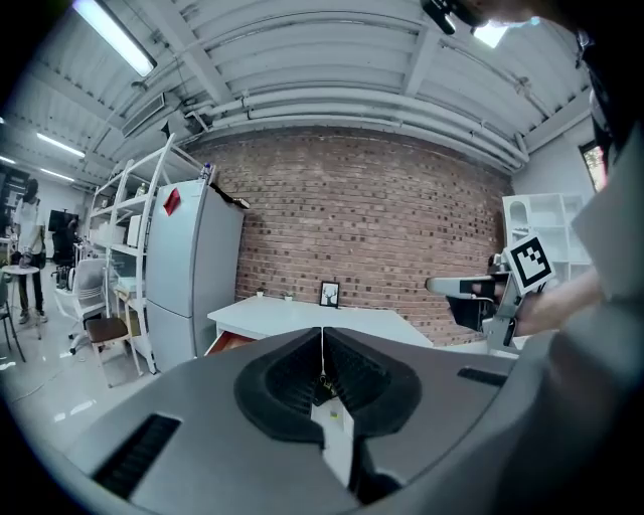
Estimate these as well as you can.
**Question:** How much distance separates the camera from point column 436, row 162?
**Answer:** 125.1 cm

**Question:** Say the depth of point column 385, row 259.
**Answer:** 124.4 cm

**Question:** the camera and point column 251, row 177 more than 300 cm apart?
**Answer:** no

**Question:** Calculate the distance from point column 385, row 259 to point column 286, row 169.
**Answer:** 124.8 cm

